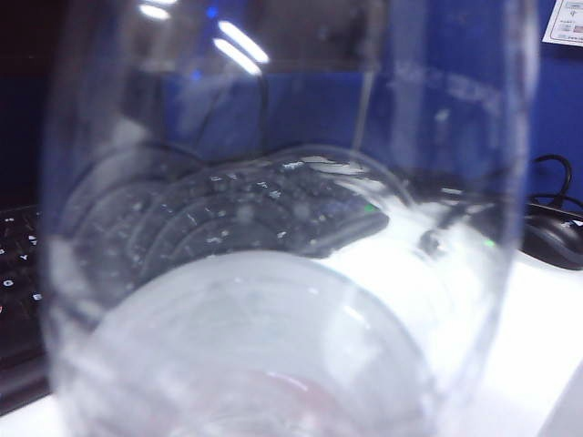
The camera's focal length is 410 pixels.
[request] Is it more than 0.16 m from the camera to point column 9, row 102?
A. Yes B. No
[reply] A
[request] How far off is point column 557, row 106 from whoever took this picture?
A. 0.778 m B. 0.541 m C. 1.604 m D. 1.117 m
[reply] B
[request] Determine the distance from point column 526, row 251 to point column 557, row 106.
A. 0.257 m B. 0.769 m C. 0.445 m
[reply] A
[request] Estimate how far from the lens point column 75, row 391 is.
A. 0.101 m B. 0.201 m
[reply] B
